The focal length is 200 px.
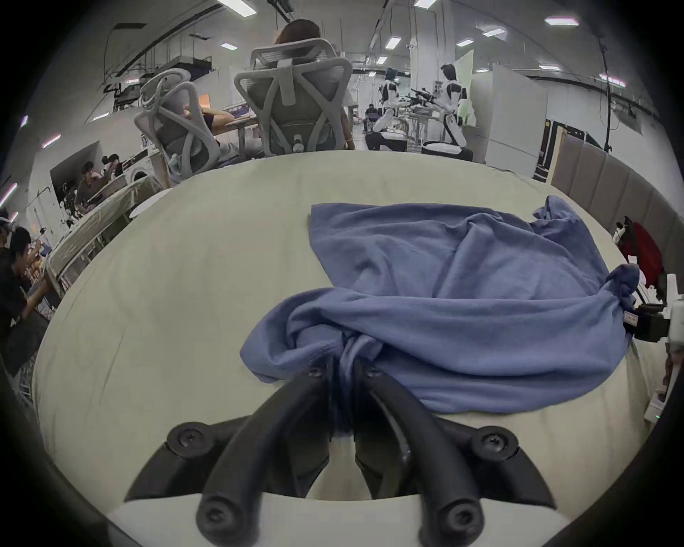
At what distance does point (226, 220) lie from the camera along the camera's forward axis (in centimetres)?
31.1

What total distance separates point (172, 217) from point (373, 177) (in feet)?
1.66

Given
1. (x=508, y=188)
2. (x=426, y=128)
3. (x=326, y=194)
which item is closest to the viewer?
(x=326, y=194)

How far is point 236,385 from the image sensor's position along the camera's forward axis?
12.2 centimetres

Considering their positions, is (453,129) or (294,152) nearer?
(294,152)

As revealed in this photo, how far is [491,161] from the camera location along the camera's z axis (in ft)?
6.91

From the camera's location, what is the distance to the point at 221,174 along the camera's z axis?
63.0cm

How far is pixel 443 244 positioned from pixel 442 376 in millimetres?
150

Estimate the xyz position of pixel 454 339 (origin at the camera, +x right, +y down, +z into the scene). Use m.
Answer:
(0.079, 0.046, 0.126)

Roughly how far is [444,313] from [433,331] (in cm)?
1.6

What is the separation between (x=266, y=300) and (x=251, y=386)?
3.21 inches

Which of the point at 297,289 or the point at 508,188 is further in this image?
the point at 508,188

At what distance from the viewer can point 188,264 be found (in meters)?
0.23

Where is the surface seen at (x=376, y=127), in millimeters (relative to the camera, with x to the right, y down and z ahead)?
(563, -2441, 2774)

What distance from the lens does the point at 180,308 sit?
0.567 feet

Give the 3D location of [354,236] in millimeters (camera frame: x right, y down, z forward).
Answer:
(14, -44, 235)

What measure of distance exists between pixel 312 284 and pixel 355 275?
0.04 m

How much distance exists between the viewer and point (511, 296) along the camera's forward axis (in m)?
0.15

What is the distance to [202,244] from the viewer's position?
0.856 ft

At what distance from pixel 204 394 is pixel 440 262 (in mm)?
245

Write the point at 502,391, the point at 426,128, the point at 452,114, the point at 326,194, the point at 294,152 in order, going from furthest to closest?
the point at 426,128
the point at 452,114
the point at 294,152
the point at 326,194
the point at 502,391

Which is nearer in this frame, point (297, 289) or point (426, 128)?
point (297, 289)

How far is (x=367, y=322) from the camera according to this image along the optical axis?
13.2 centimetres
